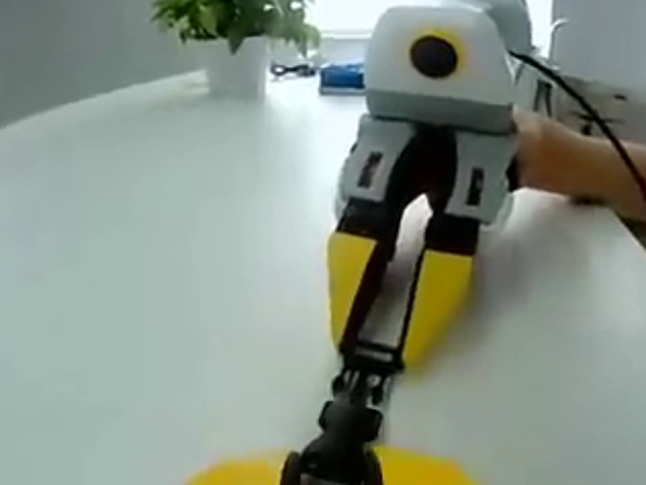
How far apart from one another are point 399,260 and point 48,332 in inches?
7.93

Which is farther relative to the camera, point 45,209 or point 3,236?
point 45,209

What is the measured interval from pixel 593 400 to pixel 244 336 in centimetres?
15.9

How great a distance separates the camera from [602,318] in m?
0.199

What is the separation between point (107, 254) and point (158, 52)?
8.666 ft

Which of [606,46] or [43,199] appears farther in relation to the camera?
[606,46]

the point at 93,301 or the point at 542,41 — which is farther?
the point at 542,41

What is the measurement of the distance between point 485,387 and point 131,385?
0.145 m

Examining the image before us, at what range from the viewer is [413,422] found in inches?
5.80

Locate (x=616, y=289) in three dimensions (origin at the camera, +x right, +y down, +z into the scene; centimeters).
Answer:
(18.2, 2.8, 22.3)

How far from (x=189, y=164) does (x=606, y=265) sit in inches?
15.42

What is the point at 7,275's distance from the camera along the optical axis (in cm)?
23.2

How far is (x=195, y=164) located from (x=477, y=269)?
0.307 m

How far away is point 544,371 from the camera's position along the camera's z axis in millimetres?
167

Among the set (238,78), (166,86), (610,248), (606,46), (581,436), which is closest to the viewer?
(581,436)

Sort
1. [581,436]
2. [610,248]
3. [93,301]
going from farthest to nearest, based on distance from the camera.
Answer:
[610,248] > [93,301] > [581,436]

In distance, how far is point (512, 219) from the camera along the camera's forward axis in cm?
31.2

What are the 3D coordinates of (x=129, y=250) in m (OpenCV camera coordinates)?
(-0.126, 0.005, 0.263)

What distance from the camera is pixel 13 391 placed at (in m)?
0.146

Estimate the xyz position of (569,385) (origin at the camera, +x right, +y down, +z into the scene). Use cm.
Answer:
(10.7, 6.1, 15.8)

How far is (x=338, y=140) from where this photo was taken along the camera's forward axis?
0.525 metres

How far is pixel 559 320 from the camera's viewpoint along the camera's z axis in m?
0.200

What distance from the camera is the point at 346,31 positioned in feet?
7.273
